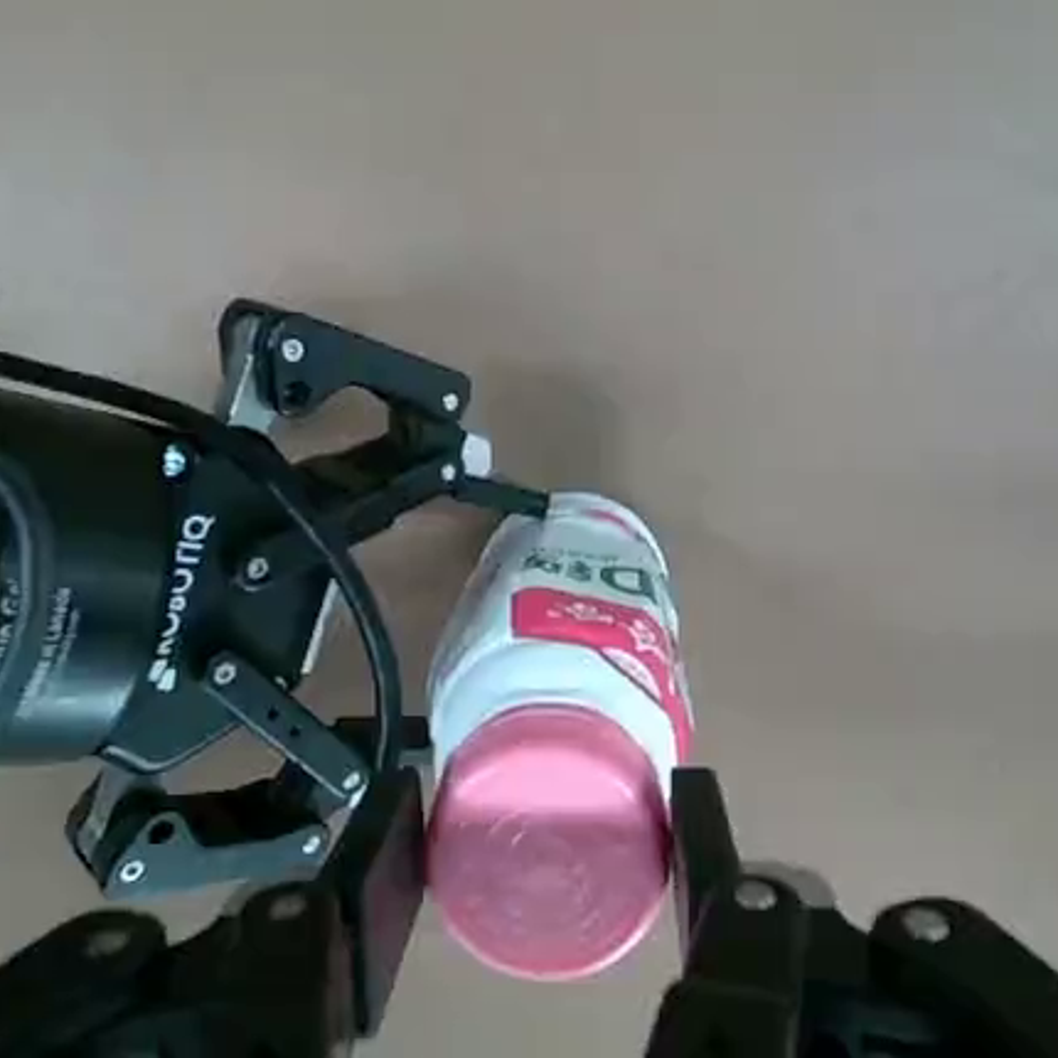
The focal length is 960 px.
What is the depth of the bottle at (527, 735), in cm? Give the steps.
Actual size ≈ 4.8 cm
Opposite edges: (434, 735), (690, 735)
Size in pixels = 690 - 434 = 256 px
Distance = focal length · actual size / size in pixels = 960 · 4.8 / 256 = 18.0 cm
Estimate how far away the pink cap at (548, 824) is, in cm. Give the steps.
Actual size ≈ 4.0 cm
Opposite edges: (548, 704), (548, 978)
Size in pixels = 978 - 704 = 274 px
Distance = focal length · actual size / size in pixels = 960 · 4.0 / 274 = 14.0 cm
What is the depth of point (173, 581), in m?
0.20
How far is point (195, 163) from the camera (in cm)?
33.2
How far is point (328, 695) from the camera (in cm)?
34.5
